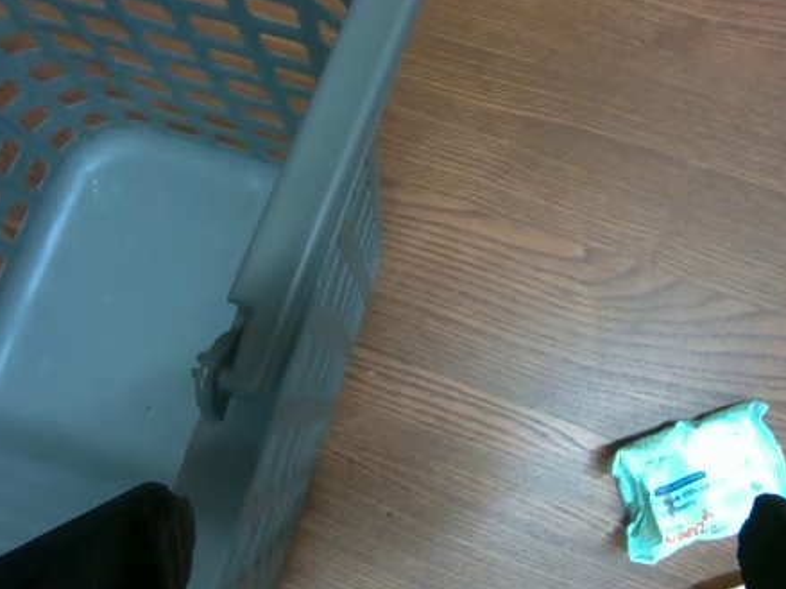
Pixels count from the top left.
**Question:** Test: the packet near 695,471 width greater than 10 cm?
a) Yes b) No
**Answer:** b)

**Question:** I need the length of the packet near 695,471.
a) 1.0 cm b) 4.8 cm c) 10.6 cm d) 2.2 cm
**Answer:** c)

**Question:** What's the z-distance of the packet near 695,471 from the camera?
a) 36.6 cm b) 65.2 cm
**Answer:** a)

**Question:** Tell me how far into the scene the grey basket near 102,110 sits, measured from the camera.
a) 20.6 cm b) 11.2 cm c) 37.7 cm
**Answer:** c)

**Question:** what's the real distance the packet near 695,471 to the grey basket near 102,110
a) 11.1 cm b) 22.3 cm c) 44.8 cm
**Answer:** c)

